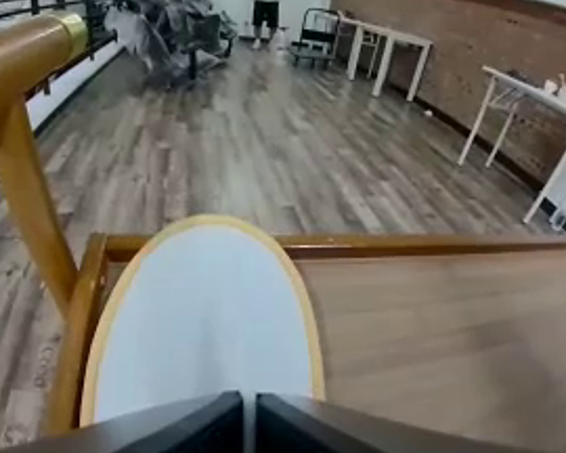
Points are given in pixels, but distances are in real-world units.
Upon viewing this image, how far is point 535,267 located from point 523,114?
2.945m

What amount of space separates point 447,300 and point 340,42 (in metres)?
5.552

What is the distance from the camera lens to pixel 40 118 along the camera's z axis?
1711 mm

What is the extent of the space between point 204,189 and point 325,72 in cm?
348.9

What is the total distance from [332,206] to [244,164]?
1.795ft

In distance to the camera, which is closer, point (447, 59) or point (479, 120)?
point (479, 120)

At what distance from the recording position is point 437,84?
3.315 metres

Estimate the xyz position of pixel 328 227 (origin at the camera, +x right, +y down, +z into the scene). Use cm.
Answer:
(20.1, 0.4, 140.5)

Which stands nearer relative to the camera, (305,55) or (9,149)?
(9,149)

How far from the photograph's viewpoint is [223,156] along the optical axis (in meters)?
1.759

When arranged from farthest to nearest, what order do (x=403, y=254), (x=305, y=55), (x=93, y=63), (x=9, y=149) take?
1. (x=305, y=55)
2. (x=93, y=63)
3. (x=403, y=254)
4. (x=9, y=149)

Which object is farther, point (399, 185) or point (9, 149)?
point (399, 185)

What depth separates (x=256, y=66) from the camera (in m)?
3.874

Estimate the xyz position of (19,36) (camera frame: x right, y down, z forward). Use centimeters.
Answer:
(-10.4, -8.0, 9.2)

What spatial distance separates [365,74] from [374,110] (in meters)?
1.781

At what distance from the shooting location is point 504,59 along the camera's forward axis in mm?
2447

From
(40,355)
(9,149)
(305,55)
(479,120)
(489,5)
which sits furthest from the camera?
(305,55)

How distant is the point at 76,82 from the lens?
2.361m

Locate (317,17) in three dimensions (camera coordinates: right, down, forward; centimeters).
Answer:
(61.6, -334.8, 461.5)

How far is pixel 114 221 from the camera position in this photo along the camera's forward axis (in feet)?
3.878

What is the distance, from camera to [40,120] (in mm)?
1688

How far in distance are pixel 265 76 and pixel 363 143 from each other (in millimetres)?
1780

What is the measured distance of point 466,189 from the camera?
2019 mm
